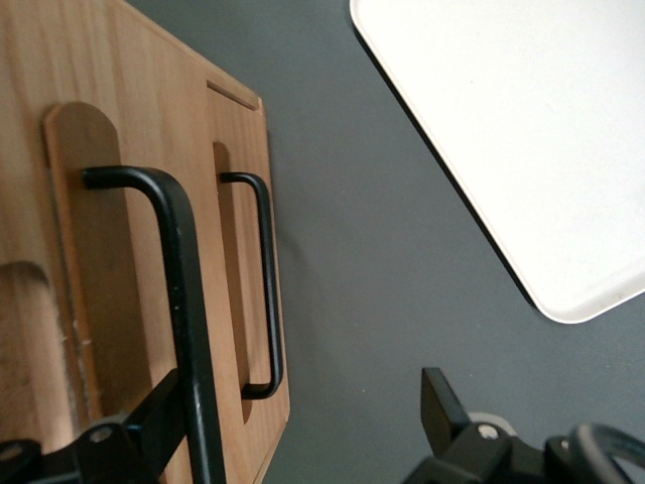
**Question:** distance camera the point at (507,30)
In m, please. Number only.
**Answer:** 0.345

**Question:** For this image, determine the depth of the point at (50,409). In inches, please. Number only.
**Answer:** 4.8

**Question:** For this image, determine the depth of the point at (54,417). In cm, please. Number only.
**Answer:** 12.3

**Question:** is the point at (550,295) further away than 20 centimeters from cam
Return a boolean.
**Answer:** True

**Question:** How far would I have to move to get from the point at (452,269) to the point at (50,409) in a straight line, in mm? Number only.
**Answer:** 341

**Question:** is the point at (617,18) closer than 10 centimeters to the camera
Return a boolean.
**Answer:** False

